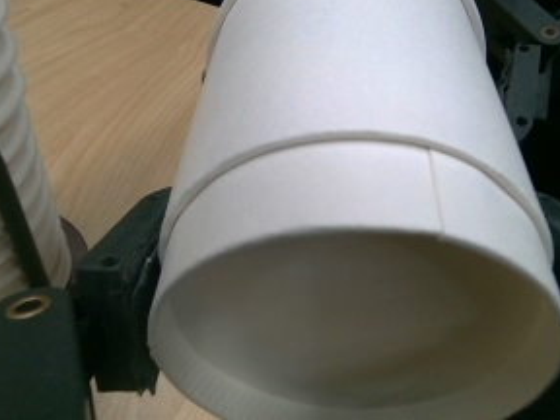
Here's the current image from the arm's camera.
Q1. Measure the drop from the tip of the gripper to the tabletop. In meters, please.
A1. 0.124 m

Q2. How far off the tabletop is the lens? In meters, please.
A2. 0.204 m

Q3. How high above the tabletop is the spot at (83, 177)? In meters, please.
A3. 0.000 m

